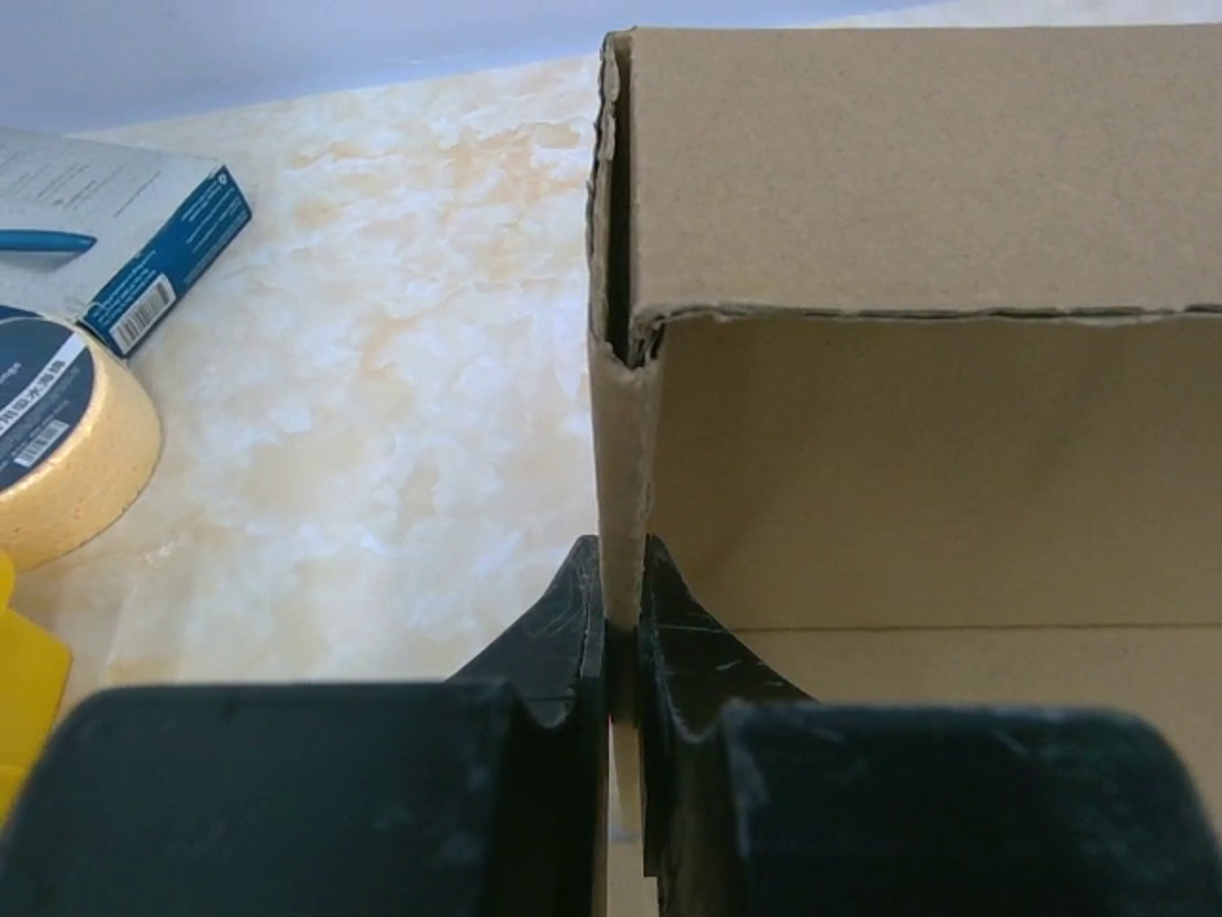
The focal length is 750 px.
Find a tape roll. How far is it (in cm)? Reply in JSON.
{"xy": [79, 419], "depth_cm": 27.5}
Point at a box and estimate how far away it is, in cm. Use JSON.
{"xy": [905, 268], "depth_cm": 7.4}
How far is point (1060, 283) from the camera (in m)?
0.073
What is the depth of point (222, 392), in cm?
32.9
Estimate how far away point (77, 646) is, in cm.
26.6
